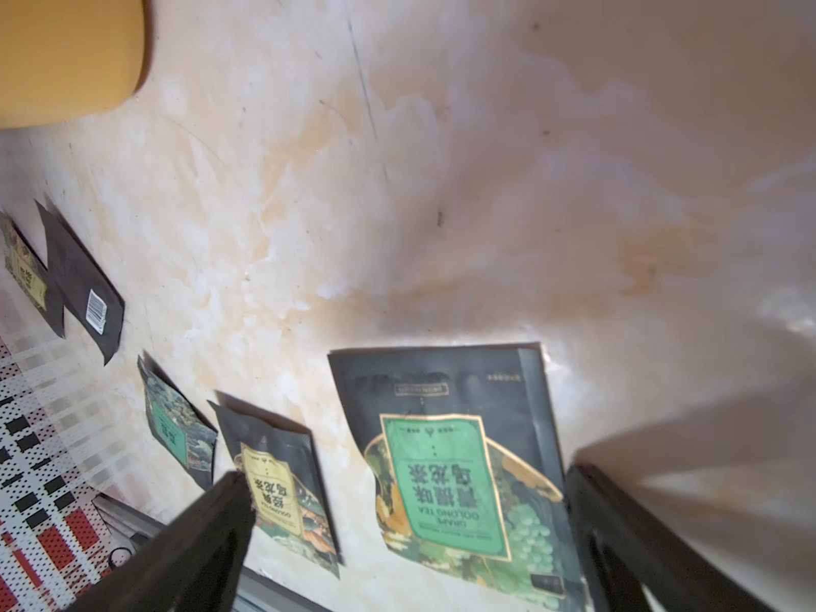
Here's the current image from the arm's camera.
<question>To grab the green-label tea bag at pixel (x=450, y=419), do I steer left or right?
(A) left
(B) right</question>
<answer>B</answer>
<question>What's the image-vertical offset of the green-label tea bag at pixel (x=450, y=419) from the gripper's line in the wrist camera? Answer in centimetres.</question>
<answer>up 0.4cm</answer>
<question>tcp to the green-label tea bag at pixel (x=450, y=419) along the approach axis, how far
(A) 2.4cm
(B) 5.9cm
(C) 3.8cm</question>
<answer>A</answer>
